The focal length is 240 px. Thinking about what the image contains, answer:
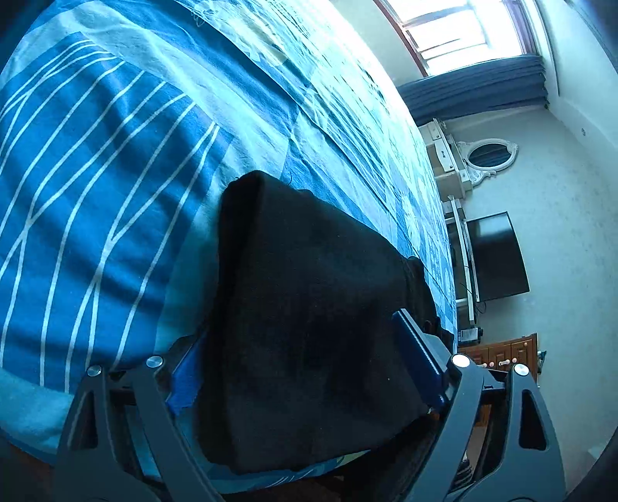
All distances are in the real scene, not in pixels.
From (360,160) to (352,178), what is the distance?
52mm

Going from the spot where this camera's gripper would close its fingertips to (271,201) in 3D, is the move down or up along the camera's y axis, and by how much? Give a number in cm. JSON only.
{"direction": "up", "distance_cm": 5.8}

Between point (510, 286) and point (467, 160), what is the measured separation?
5.496ft

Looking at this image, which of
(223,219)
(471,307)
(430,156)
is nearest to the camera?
(223,219)

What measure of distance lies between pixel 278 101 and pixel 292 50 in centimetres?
13.4

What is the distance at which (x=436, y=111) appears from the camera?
2349mm

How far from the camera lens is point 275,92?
6.63 inches

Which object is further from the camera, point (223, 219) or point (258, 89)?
point (258, 89)

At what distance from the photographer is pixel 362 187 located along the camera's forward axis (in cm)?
26.2

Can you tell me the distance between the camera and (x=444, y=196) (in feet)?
7.231

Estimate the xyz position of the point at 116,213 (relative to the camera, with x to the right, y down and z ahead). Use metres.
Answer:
(-0.074, -0.014, 0.069)

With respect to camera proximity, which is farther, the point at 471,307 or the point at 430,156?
the point at 430,156

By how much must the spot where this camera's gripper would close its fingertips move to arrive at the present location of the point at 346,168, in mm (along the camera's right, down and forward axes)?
(40, -121, 108)

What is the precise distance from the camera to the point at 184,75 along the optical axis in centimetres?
9.8

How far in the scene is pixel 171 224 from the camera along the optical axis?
0.089 m

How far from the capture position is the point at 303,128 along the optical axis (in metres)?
0.190

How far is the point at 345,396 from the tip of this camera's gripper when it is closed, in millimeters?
63

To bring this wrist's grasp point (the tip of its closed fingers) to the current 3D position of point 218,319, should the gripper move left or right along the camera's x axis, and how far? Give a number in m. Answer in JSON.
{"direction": "left", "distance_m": 0.038}

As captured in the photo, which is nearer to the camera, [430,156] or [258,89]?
[258,89]

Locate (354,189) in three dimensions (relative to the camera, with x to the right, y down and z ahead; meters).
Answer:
(0.049, -0.065, 0.243)

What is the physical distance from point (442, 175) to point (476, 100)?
1401 millimetres

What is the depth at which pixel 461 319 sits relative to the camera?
163.5cm

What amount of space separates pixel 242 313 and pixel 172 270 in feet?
0.114

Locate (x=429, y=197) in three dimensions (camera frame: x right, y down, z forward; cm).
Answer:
(44.3, -19.4, 78.0)

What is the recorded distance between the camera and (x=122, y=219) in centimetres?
7.1

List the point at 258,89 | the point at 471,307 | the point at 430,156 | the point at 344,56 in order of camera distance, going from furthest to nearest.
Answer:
the point at 430,156 > the point at 471,307 > the point at 344,56 > the point at 258,89

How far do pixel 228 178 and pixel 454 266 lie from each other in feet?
7.368
